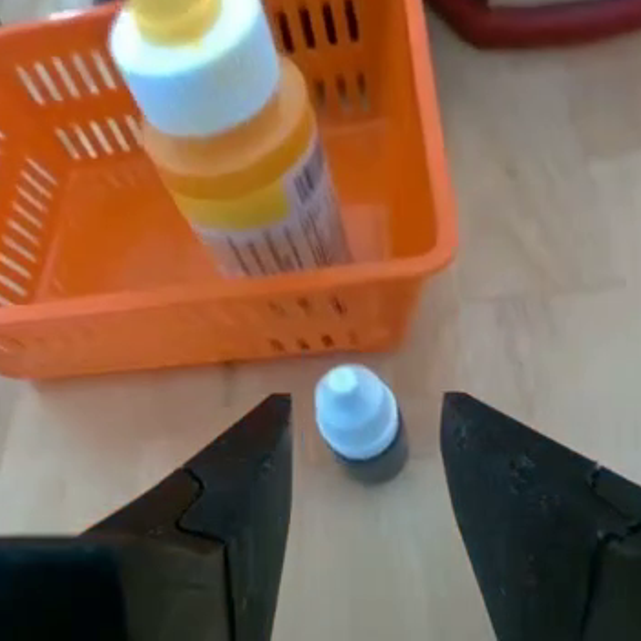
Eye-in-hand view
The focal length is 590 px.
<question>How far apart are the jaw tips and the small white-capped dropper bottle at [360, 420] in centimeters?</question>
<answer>1.5 centimeters.</answer>
